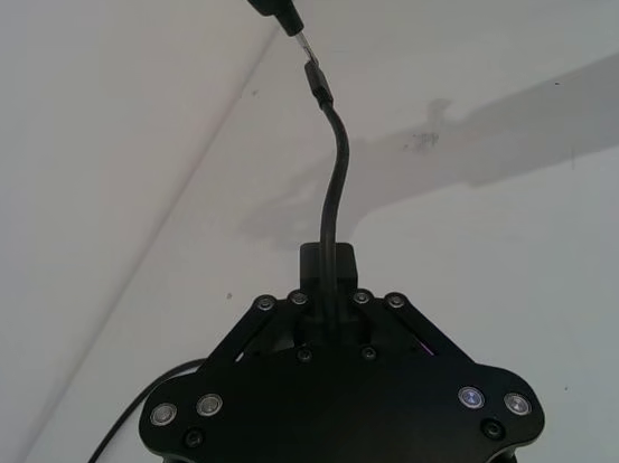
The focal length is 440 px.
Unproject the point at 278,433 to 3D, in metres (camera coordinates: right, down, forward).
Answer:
(-0.007, 0.047, 0.102)

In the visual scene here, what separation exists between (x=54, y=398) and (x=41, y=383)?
19mm

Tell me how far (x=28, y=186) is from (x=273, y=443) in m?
0.410

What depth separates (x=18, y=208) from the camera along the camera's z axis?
1.318 feet

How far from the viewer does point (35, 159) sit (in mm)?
414

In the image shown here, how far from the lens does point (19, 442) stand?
38.9 cm

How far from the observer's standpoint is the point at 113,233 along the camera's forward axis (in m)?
0.470

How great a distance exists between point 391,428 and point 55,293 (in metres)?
0.414

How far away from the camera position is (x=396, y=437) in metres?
0.102

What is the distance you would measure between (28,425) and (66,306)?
0.108m

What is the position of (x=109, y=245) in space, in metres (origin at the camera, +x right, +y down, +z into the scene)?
(-0.211, 0.015, 0.465)

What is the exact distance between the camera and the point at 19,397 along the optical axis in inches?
15.51

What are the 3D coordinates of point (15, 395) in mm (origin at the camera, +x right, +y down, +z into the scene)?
(-262, 146, 391)

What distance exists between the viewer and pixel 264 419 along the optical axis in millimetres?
105

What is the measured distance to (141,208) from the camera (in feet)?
1.620

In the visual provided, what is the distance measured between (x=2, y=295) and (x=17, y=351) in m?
0.052

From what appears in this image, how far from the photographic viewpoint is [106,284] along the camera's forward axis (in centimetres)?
45.6
